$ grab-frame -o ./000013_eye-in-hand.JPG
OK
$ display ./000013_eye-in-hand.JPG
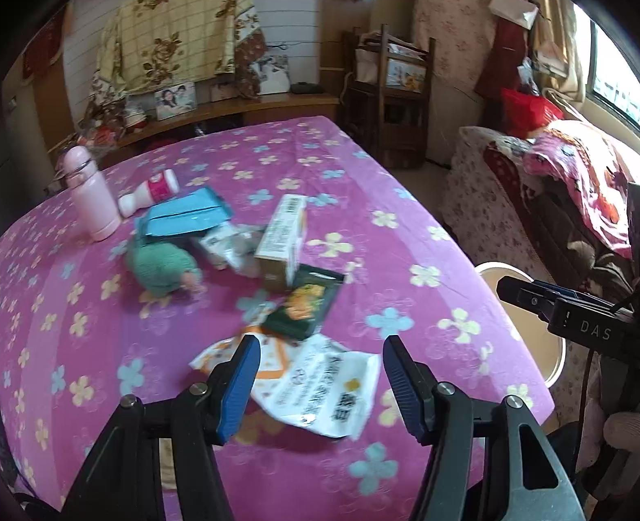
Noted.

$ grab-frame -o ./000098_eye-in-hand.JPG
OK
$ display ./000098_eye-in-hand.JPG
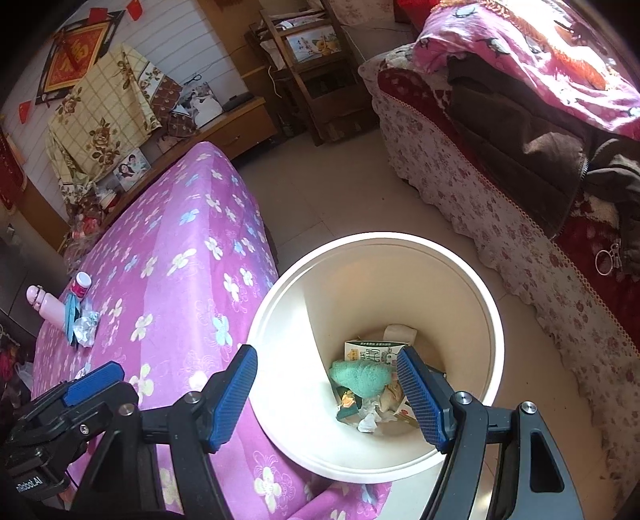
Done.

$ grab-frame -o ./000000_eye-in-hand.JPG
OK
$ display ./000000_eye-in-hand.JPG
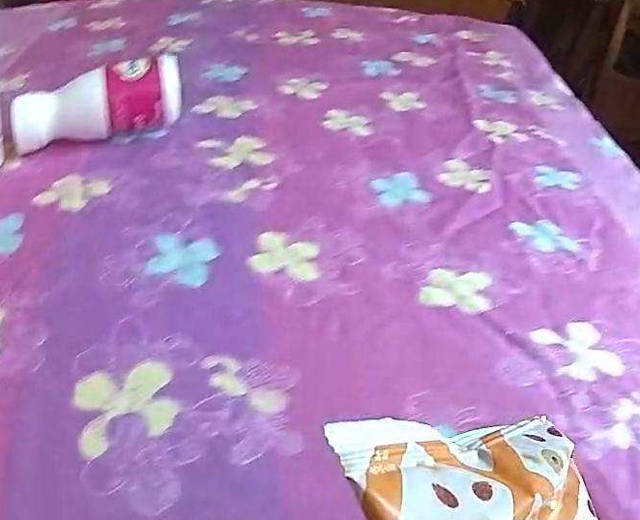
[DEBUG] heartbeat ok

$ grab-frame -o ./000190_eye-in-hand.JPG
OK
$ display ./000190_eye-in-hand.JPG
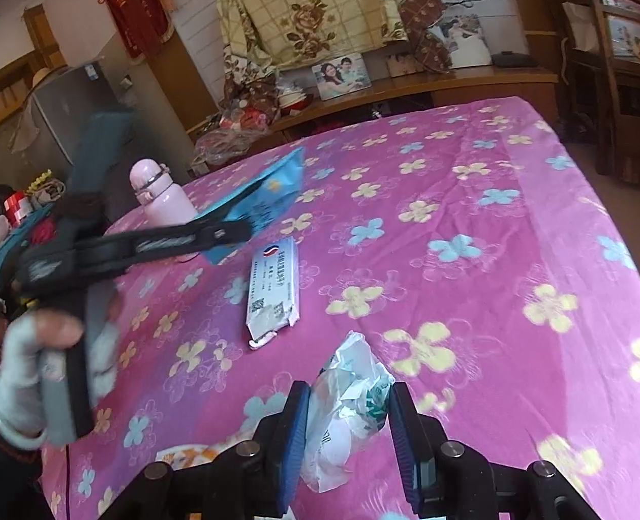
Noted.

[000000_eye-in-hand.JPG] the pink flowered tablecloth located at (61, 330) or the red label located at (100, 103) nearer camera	pink flowered tablecloth
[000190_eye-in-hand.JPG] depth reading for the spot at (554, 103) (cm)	88.8
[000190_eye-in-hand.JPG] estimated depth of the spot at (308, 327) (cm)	23.8
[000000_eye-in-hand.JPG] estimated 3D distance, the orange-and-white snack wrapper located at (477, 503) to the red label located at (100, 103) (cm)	33.3
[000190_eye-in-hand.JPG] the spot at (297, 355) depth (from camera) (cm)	22.1
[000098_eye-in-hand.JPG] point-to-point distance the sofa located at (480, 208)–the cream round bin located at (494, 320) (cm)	37.5
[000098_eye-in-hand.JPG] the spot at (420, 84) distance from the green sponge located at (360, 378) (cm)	57.9
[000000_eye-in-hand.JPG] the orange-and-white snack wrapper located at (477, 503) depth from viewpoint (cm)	10.6
